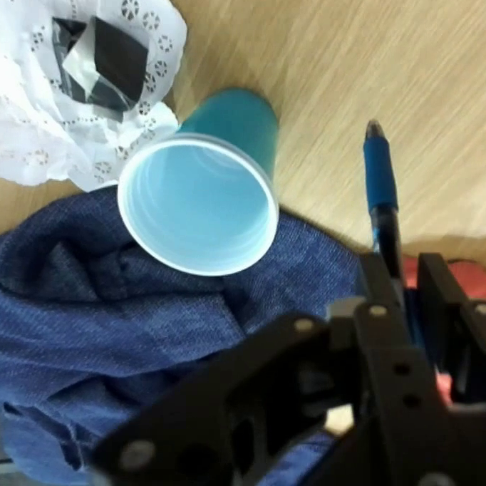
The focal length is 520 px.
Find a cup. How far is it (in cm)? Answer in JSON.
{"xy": [197, 199], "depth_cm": 37.8}
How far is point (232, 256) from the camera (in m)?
0.340
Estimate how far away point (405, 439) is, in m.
0.078
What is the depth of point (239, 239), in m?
0.346
